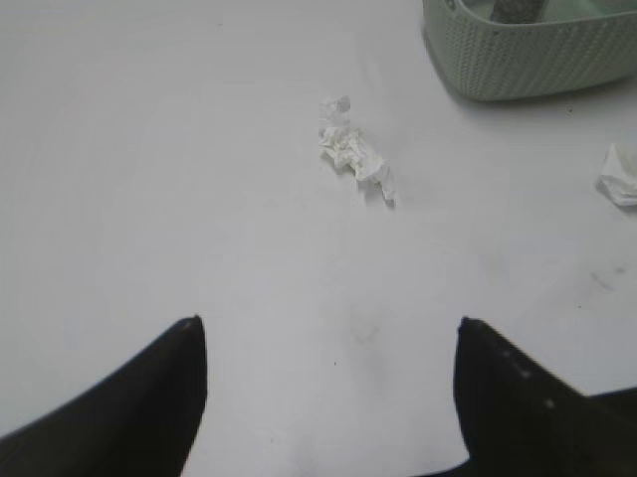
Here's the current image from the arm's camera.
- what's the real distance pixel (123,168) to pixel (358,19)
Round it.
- Approx. 27cm.
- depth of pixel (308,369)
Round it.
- Approx. 33cm.
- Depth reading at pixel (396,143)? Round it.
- Approx. 42cm.
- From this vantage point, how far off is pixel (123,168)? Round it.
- Approx. 41cm.
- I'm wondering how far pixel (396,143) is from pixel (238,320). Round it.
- Approx. 20cm.
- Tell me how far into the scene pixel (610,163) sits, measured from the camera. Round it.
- Approx. 39cm.
